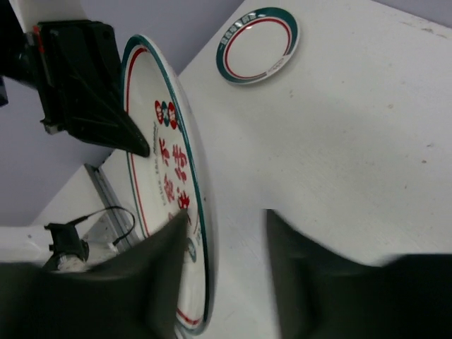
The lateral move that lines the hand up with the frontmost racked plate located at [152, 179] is 0.068 metres left.
